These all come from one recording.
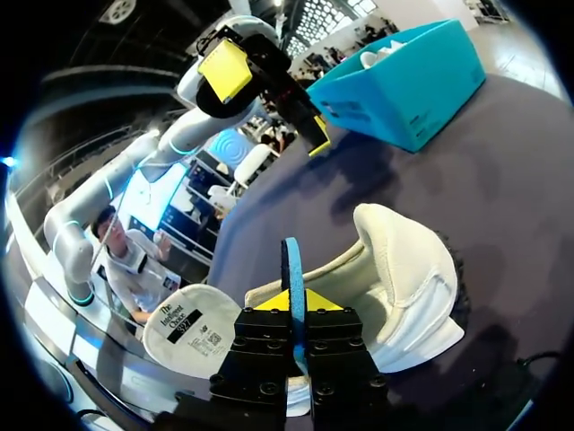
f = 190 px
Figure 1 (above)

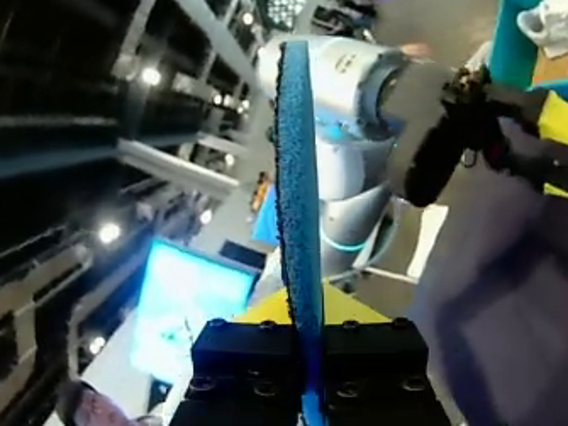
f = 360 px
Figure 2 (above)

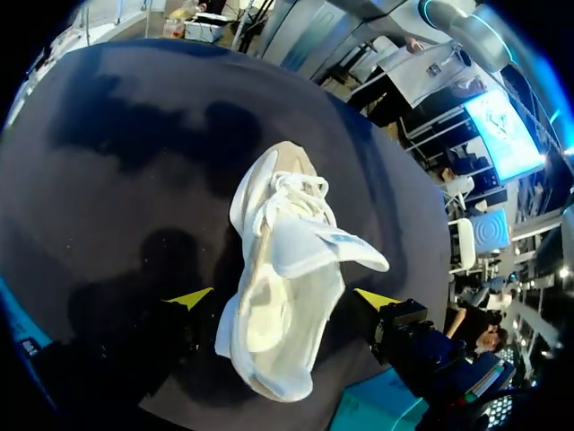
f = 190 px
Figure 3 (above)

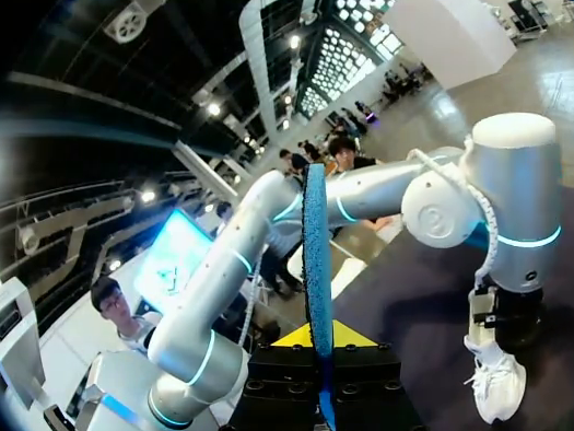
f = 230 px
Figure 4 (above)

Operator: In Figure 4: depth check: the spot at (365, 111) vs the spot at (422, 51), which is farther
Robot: The spot at (365, 111)
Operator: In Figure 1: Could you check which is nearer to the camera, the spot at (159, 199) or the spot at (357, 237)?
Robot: The spot at (357, 237)
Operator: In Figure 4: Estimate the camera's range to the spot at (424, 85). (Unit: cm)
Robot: Roughly 560.6 cm
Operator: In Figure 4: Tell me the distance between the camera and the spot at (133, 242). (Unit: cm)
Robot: Roughly 614.9 cm
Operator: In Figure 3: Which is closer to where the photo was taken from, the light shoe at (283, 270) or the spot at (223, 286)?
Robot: The light shoe at (283, 270)
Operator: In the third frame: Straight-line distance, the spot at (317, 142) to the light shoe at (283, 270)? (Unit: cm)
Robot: Roughly 28.9 cm
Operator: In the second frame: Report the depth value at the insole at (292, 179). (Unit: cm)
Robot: Roughly 8.0 cm
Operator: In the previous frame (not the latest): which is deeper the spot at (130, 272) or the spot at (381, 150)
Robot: The spot at (381, 150)
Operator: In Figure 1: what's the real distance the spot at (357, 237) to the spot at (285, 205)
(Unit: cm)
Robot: Roughly 24.6 cm
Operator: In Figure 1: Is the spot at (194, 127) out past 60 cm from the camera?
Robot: No
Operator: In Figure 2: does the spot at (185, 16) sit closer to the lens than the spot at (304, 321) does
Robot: No
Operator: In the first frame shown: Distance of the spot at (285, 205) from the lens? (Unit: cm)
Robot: Roughly 44.5 cm
